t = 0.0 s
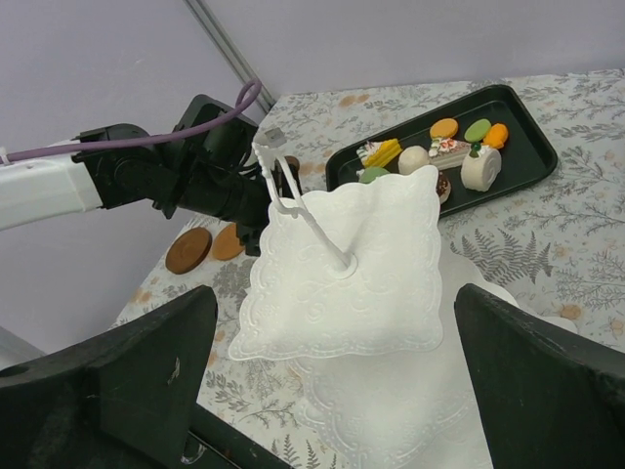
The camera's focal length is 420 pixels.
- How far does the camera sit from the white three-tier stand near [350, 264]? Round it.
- 30 centimeters
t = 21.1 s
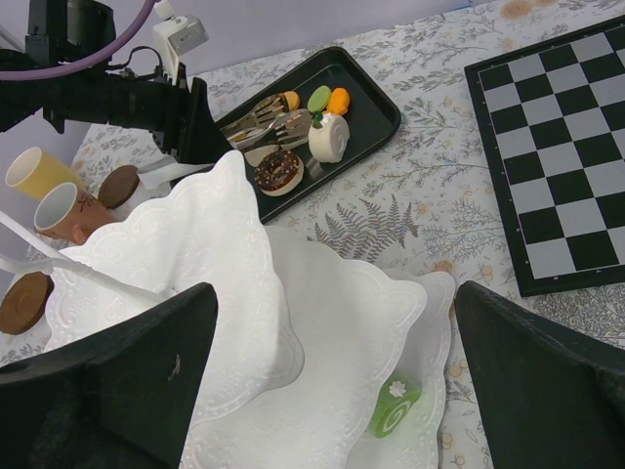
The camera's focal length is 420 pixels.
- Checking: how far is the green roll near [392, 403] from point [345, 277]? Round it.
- 12 centimeters
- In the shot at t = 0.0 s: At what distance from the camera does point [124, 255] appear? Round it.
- 91 centimeters
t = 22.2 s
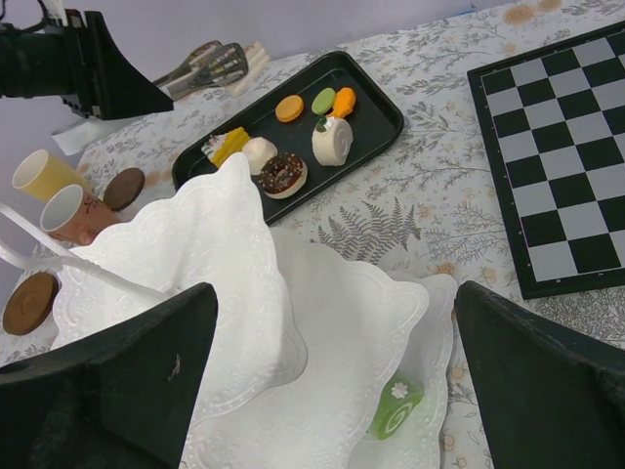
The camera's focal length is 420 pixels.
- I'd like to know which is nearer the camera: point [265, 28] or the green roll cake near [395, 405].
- the green roll cake near [395, 405]
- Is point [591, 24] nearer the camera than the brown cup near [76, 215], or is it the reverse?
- point [591, 24]
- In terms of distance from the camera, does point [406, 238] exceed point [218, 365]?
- yes
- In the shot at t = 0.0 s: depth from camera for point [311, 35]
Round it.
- 88 centimeters
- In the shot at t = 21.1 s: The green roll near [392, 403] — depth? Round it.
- 35 centimeters
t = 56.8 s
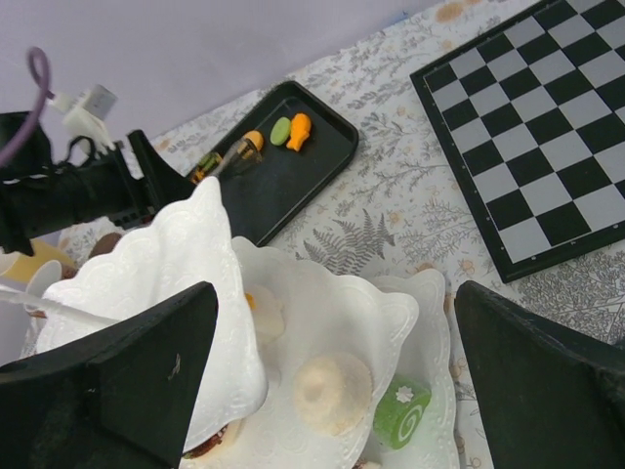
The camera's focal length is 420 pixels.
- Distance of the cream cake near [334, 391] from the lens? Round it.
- 27 centimeters
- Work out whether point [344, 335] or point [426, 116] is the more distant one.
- point [426, 116]
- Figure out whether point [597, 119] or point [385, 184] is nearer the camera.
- point [597, 119]
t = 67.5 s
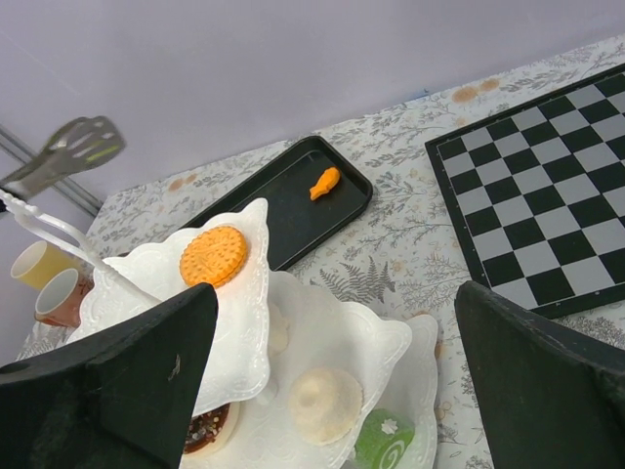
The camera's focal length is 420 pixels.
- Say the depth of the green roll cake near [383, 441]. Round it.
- 37 centimeters
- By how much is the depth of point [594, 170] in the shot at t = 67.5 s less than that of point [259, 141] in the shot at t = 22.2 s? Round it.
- 18 centimeters
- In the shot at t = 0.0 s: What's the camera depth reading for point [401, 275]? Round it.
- 27 centimeters
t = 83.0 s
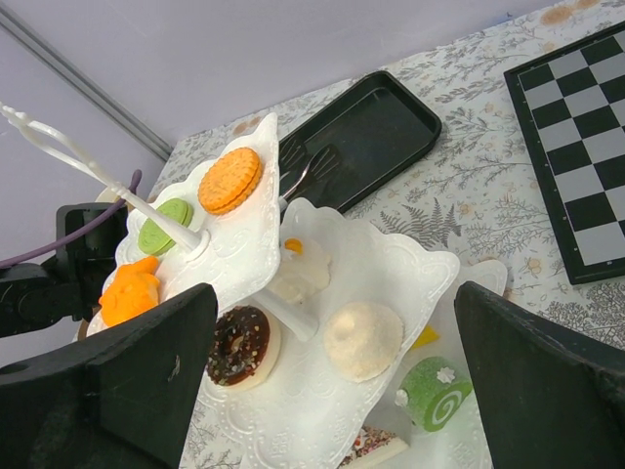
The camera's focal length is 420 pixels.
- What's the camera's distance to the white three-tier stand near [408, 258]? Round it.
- 31 centimeters
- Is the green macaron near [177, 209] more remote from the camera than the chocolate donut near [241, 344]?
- no
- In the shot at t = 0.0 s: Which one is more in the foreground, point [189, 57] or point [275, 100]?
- point [189, 57]
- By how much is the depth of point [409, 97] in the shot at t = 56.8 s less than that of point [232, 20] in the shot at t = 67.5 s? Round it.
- 10 centimeters
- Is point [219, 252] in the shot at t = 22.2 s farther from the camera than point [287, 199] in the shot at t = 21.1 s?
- no
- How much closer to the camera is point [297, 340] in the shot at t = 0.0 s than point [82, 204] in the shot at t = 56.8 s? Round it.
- 17 centimeters
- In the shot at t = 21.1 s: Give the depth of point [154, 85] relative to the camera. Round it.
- 48 centimeters
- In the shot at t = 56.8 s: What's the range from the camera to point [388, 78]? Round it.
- 60 centimeters
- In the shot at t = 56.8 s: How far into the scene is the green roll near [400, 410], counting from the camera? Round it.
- 35 centimeters
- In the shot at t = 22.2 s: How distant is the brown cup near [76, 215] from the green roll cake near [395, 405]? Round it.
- 52 centimeters
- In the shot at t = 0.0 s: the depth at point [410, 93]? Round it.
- 84 centimeters
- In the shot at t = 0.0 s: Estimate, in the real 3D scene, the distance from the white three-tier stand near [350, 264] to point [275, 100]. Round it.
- 90 centimeters
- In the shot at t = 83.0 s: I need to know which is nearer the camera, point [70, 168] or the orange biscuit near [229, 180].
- the orange biscuit near [229, 180]
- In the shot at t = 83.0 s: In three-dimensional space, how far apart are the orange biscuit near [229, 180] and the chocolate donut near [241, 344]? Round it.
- 15 centimeters
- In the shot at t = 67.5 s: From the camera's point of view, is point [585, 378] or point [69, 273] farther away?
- point [69, 273]
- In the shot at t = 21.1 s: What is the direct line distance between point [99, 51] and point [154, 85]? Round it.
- 6 centimeters
